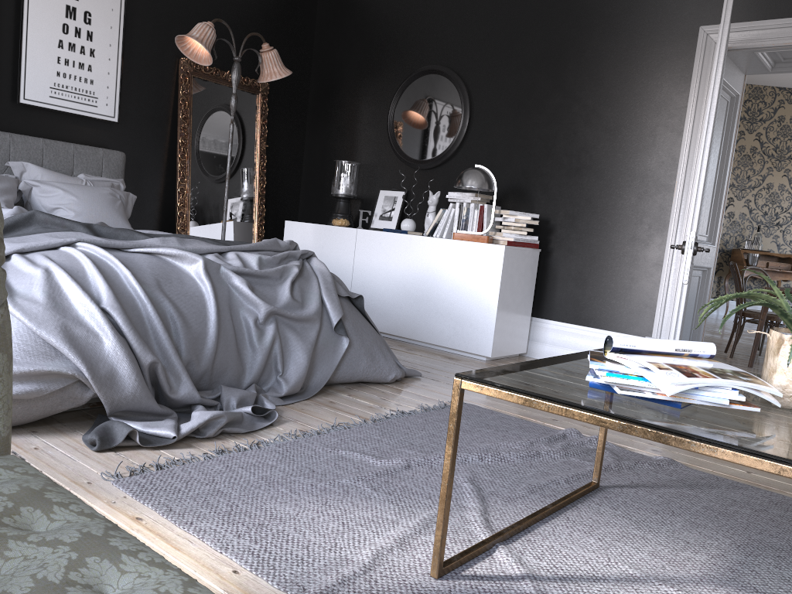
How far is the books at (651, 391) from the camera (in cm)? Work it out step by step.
Edges: (588, 371), (744, 401)
Actual span ≈ 40.1 cm
Span in the image = √((744 - 588)² + (401 - 371)²) = 159 px
Focal length ≈ 690 px
Distance = focal length × actual span / span in the image = 690 × 40.1 / 159 = 174.0 cm
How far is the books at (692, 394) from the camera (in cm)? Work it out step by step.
Edges: (585, 378), (745, 400)
Actual span ≈ 40.5 cm
Span in the image = √((745 - 585)² + (400 - 378)²) = 162 px
Distance = focal length × actual span / span in the image = 690 × 40.5 / 162 = 172.5 cm
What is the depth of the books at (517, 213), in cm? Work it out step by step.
Edges: (494, 212), (539, 216)
Actual span ≈ 35.1 cm
Span in the image = √((539 - 494)² + (216 - 212)²) = 45 px
Distance = focal length × actual span / span in the image = 690 × 35.1 / 45 = 538.2 cm
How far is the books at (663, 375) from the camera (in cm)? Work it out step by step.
Edges: (593, 371), (757, 381)
Actual span ≈ 41.6 cm
Span in the image = √((757 - 593)² + (381 - 371)²) = 164 px
Distance = focal length × actual span / span in the image = 690 × 41.6 / 164 = 175.0 cm
